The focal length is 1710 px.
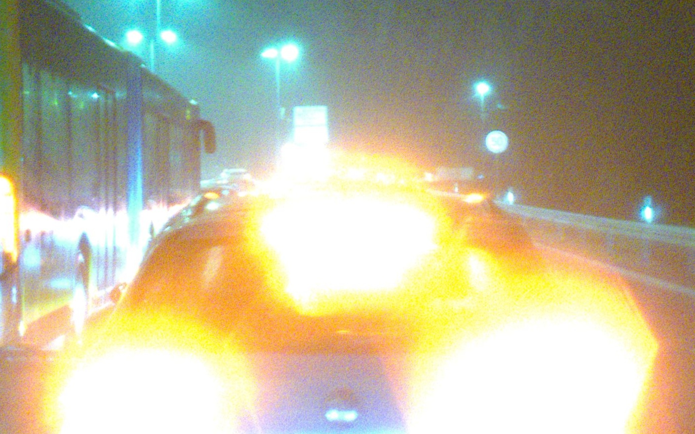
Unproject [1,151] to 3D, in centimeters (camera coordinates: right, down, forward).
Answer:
(-219, -41, 1083)

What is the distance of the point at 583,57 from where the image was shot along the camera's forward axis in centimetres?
7314

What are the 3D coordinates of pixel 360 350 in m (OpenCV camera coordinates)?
(0.04, 0.37, 4.76)

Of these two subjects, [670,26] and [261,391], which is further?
[670,26]

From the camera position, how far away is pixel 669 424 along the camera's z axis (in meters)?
10.9

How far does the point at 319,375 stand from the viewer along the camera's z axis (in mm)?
4712

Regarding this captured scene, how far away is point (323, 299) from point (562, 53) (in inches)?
2829

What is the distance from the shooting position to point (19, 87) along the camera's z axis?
35.7 ft

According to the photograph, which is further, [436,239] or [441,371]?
[436,239]

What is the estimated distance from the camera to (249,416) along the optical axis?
4.69m

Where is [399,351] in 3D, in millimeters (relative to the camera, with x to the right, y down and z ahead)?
(143, 372, 4753)

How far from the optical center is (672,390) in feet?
41.6

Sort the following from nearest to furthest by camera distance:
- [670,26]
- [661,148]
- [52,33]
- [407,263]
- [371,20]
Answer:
[371,20]
[407,263]
[52,33]
[670,26]
[661,148]

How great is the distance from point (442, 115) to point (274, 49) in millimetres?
516

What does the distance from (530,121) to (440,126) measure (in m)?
56.4

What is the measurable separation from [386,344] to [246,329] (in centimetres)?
40

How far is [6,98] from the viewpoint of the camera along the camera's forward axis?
35.5ft

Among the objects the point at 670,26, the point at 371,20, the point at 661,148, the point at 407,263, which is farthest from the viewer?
the point at 661,148

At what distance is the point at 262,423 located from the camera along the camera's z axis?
468 cm

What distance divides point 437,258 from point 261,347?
0.67 metres

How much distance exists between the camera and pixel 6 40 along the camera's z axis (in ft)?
35.5

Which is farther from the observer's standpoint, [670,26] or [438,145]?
[670,26]

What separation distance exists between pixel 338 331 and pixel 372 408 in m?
0.25
